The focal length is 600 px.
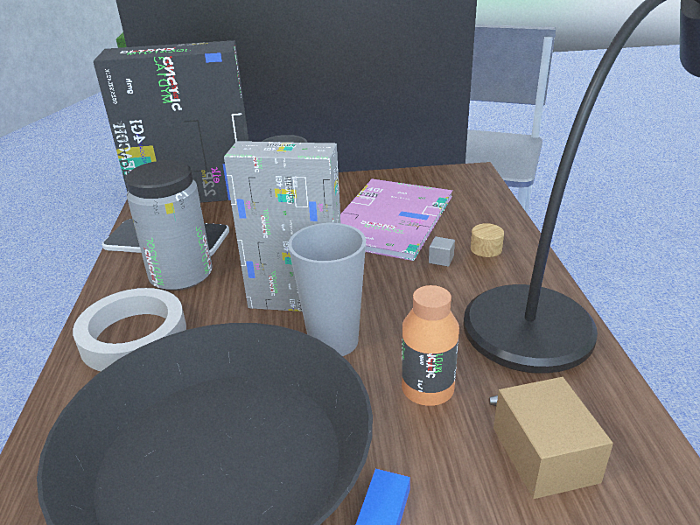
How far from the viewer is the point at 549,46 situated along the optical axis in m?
2.09

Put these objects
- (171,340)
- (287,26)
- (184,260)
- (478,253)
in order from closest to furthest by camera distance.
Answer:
(171,340), (184,260), (478,253), (287,26)

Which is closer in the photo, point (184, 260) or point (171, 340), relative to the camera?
point (171, 340)

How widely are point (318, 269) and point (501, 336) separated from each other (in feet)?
0.61

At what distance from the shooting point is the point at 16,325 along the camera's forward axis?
85.29 inches

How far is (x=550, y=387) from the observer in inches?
18.39

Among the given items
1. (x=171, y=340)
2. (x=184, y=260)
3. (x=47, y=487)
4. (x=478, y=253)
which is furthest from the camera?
(x=478, y=253)

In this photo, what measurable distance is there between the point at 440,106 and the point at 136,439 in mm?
790

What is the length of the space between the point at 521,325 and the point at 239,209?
0.953ft

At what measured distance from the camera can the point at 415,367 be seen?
0.50 metres

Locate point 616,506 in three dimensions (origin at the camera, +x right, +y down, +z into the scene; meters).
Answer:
(0.189, 0.173, 0.429)

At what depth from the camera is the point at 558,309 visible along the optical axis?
0.59 meters

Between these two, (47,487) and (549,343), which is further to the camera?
(549,343)

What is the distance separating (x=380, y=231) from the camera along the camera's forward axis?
0.75 meters

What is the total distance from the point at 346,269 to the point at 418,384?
0.11m

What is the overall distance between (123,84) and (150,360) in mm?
400

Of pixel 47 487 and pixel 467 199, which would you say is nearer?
pixel 47 487

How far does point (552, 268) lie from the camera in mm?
685

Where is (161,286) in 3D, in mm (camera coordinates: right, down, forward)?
(-208, 27, 667)

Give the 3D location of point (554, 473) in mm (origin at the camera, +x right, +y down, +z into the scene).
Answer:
(144, 148, 424)

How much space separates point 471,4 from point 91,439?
855 millimetres

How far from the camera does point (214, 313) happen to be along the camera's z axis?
2.087 ft

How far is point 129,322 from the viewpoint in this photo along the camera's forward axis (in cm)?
62.9
